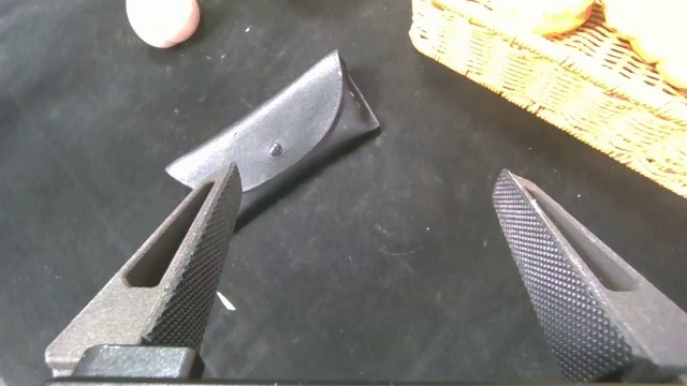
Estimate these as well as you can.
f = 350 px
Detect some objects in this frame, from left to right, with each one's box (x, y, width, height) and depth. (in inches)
pink ball: [126, 0, 74, 48]; 13.4 in
black leather case: [166, 51, 213, 171]; 10.4 in
yellow wicker basket: [410, 0, 277, 196]; 8.2 in

